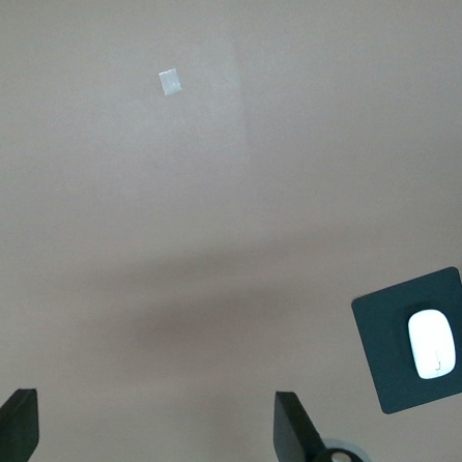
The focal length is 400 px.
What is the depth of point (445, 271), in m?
0.583
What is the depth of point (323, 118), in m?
0.546
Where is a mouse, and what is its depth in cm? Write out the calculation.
Pixel: (431, 336)
Edges: (411, 347), (453, 339)
Apparent span = √((453 − 411)² + (347 − 339)²) = 43 px
Real span ≈ 6.0 cm
Distance from the camera = focal length × real span ÷ apparent span = 400 × 6.0 ÷ 43 = 55.8 cm
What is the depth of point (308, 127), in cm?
54.9
